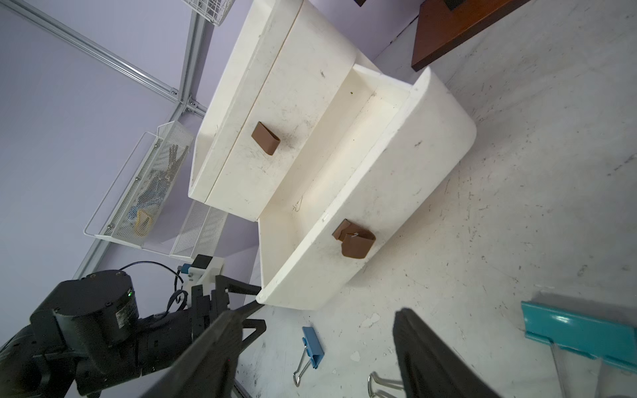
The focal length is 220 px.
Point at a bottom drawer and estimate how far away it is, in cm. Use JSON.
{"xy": [392, 136], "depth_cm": 17.0}
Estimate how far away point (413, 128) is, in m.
0.17
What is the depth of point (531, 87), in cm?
24.2
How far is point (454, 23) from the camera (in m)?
0.35
